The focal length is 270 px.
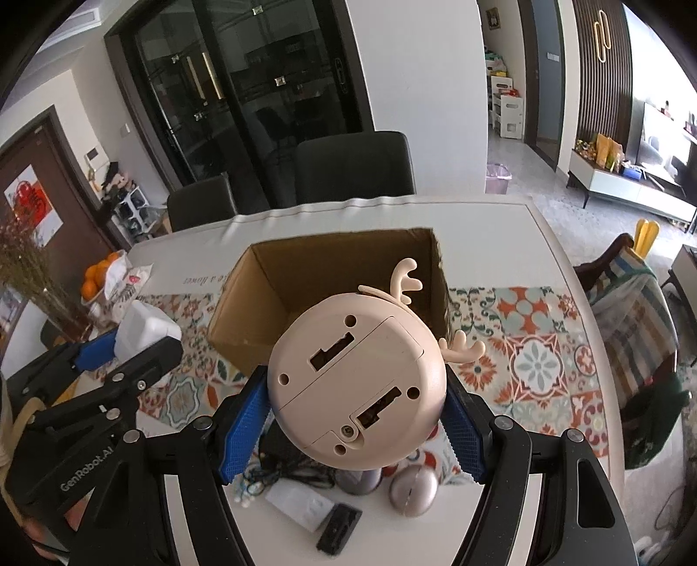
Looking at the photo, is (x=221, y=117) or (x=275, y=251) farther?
(x=221, y=117)

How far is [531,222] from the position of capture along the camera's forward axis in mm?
472

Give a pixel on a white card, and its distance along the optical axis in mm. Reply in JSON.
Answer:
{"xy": [300, 505], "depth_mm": 238}

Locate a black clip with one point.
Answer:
[339, 533]

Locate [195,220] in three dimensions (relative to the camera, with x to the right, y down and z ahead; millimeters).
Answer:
(-558, -281, 809)

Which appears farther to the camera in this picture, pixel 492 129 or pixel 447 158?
pixel 492 129

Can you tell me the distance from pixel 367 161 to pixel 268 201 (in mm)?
1245

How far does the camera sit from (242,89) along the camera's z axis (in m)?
1.10

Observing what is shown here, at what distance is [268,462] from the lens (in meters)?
0.27

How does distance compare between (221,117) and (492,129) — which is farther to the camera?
(492,129)

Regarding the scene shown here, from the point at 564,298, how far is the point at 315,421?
0.45 meters

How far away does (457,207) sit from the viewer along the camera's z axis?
0.54 m

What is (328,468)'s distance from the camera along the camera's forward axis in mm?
263

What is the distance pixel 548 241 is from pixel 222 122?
182.8cm

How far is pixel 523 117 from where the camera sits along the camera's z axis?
225.5 centimetres

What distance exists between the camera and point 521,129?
2394mm

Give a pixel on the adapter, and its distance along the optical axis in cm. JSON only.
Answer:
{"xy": [146, 328], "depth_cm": 11.8}

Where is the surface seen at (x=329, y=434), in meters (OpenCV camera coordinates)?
(-0.008, 0.048, 0.087)

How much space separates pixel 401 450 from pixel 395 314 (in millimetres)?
49

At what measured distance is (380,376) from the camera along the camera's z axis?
0.09 m
